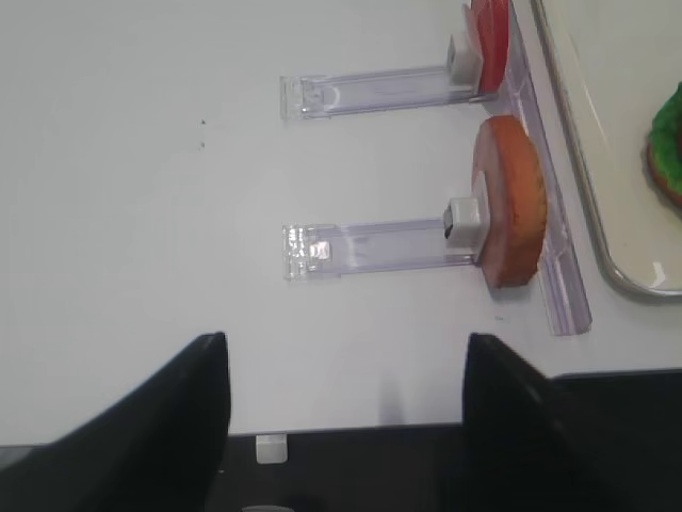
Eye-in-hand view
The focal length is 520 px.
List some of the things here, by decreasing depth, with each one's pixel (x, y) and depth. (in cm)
- clear plastic rail: [306, 97]; 40.2 cm
- clear plastic rail: [309, 251]; 35.2 cm
- red toy tomato slice: [491, 16]; 32.5 cm
- brown toy patty: [509, 162]; 25.7 cm

